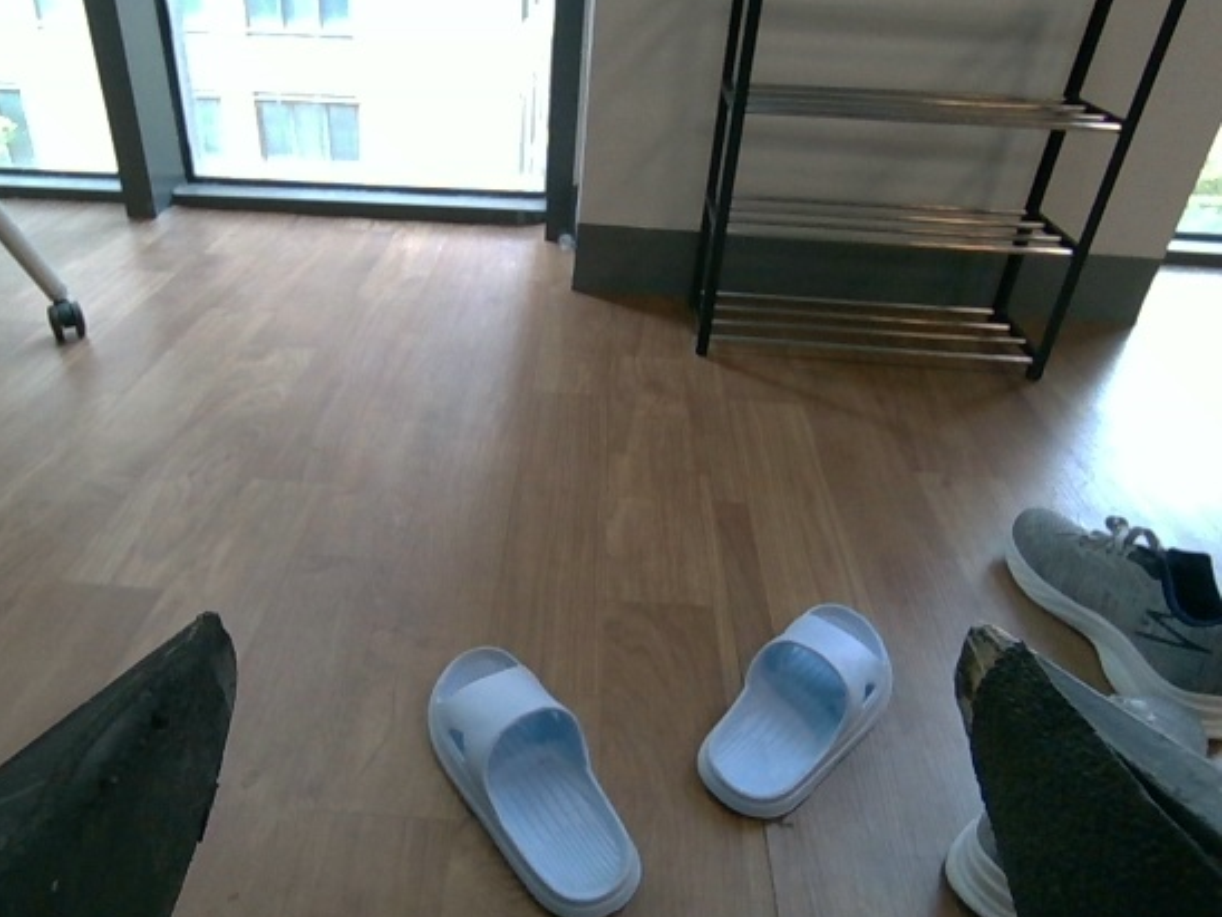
Question: Which side of the slipper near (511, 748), right or left, should a spoon go if it must sit between the slipper and the caster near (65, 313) in the picture?
Answer: Left

Question: After exchanging the positions of the caster and the slipper, would the camera see the slipper as the more distant of the two?
Answer: Yes

Question: Put a dot at the midpoint of the slipper and the caster: is the slipper to the dot's left or right?
Answer: Right

